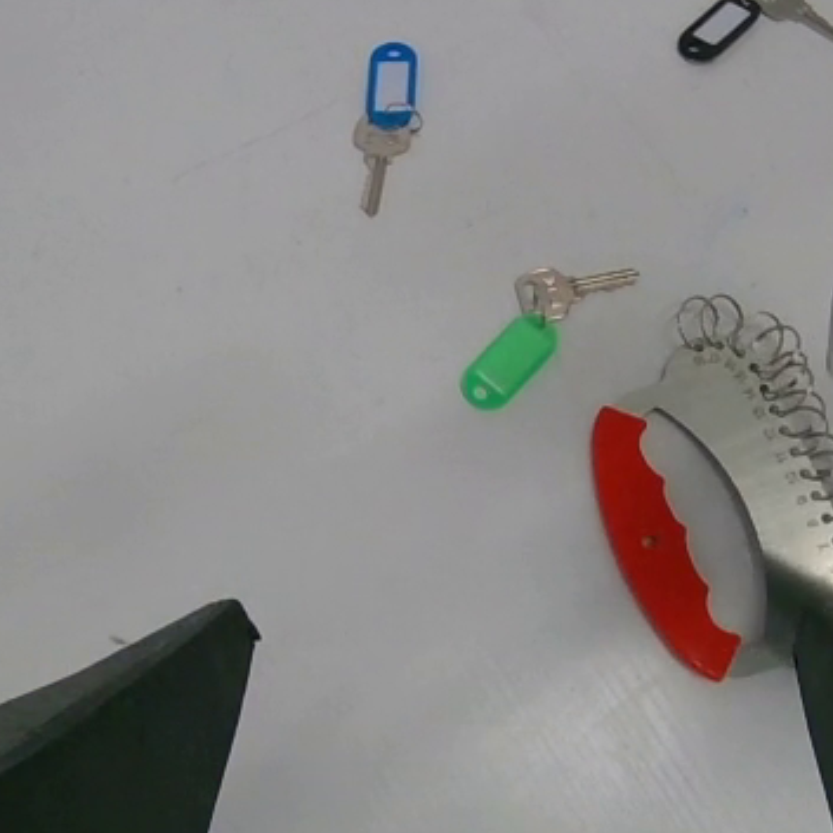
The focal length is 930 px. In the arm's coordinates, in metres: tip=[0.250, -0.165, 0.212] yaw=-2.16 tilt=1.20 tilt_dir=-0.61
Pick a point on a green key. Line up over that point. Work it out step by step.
Green key: at (520, 350)
Where the gripper would land: (502, 730)
Error right in the picture ≈ 0.006 m
Error up in the picture ≈ 0.153 m
Picture right, in the arm's axes = (cos(yaw), sin(yaw)) = (cos(-2.16), sin(-2.16)) = (-0.556, -0.831)
Picture up, in the arm's axes = (-sin(yaw), cos(yaw)) = (0.831, -0.556)
Move = error right × picture right + error up × picture up = 0.006 × (-0.556, -0.831) + 0.153 × (0.831, -0.556) = (0.124, -0.090) m
Goal = tip + move = (0.250, -0.165) + (0.124, -0.090) = (0.374, -0.255) m
Distance to move = √(0.124² + (-0.090)²) = 0.153 m
Lined up to begin with (within 0.02 m)? 0.153 ≥ 0.02, so no
